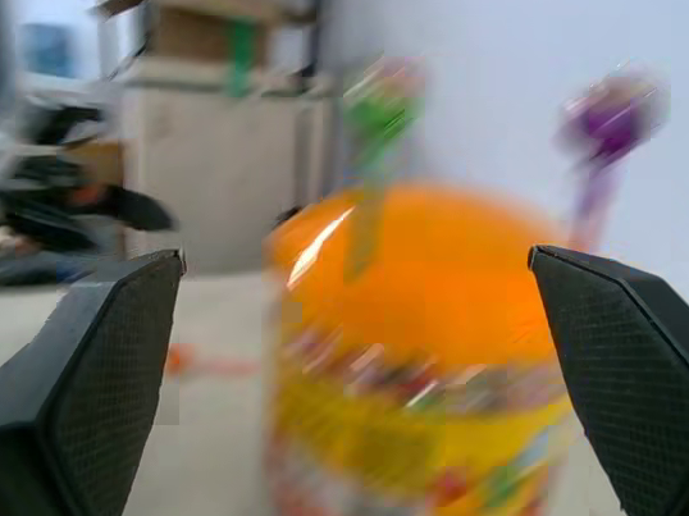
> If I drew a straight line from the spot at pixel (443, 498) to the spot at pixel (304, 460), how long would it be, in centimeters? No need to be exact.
It comes to 6 centimeters.
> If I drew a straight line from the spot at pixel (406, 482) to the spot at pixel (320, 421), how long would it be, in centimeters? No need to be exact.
It comes to 4 centimeters.
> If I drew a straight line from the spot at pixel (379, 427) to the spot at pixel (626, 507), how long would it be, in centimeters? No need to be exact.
It comes to 14 centimeters.
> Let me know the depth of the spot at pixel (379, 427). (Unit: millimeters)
204 millimeters, roughly.
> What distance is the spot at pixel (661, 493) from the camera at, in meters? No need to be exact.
It's 0.07 meters away.
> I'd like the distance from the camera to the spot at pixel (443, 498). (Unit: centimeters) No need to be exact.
The spot at pixel (443, 498) sits about 21 centimeters away.
